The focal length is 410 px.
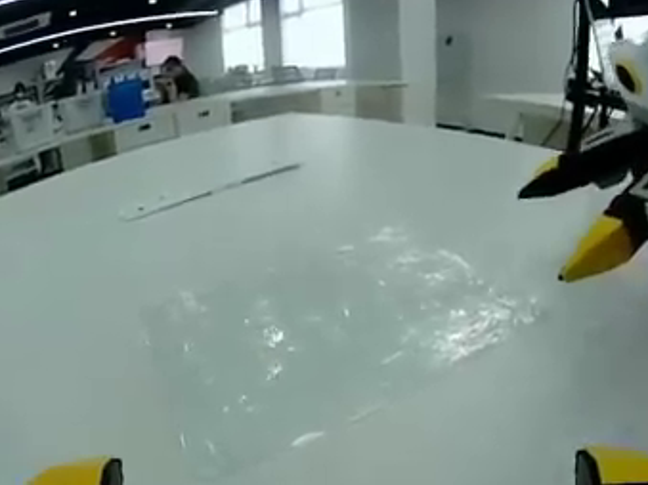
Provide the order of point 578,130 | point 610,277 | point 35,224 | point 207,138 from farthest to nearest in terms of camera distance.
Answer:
point 207,138
point 578,130
point 35,224
point 610,277

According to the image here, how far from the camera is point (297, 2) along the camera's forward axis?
5.251 m

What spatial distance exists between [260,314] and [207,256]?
11.8cm

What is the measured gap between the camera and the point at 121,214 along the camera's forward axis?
1.698ft

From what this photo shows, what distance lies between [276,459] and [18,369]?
21.6 centimetres

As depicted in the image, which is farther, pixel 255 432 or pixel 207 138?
pixel 207 138

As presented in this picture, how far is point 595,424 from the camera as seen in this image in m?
0.162

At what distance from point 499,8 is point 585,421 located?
16.062 ft

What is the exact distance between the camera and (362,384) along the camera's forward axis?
21.3cm

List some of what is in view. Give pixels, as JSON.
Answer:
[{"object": "clear zip bag", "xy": [327, 338]}]

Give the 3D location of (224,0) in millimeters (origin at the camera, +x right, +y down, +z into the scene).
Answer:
(-1754, -4200, 5952)

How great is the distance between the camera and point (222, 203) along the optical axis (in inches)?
20.23

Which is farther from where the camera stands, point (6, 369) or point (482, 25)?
point (482, 25)

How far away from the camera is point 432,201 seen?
1.557 feet

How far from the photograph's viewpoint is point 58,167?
3.552 m

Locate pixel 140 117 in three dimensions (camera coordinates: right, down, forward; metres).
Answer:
(-1.090, -0.755, 2.148)

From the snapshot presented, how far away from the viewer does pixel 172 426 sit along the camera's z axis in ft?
0.619

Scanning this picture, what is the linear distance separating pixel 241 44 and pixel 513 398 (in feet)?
23.176
